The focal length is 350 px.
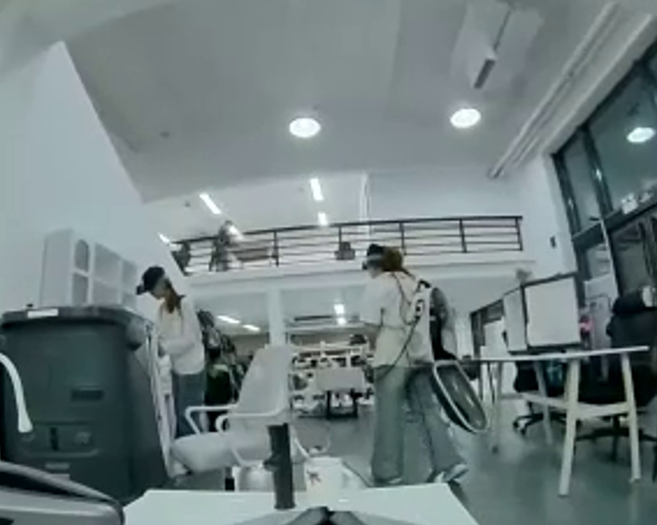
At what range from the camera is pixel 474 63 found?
461.6 cm

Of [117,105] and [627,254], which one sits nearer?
[627,254]

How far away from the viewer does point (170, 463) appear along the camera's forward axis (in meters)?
1.348

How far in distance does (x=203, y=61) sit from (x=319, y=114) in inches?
81.94

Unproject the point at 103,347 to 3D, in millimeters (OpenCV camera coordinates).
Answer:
(-816, 275, 1108)

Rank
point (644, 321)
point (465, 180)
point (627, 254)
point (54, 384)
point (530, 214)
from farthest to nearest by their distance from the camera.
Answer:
1. point (465, 180)
2. point (530, 214)
3. point (627, 254)
4. point (644, 321)
5. point (54, 384)

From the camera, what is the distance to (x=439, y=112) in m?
5.970

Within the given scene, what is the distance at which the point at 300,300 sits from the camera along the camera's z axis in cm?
655.5

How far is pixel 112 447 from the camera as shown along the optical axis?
99.4 centimetres

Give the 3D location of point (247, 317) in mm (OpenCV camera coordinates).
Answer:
(-1542, 1001, 6466)

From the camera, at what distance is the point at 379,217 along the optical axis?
22.264 ft

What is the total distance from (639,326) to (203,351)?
10.174 ft

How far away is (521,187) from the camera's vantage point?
6.410 m

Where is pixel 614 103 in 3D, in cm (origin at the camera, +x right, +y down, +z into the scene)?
(405.5, -250.7, 424.0)

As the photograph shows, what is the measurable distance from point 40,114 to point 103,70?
3.209m

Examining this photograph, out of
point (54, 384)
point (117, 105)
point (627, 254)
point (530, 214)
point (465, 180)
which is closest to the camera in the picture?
point (54, 384)

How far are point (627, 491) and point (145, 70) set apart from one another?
6.875 m

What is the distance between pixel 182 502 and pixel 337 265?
229.99 inches

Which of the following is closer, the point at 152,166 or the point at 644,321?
the point at 644,321

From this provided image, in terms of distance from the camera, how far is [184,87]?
525.6cm

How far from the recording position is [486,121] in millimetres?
6042

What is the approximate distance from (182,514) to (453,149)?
725.0 cm
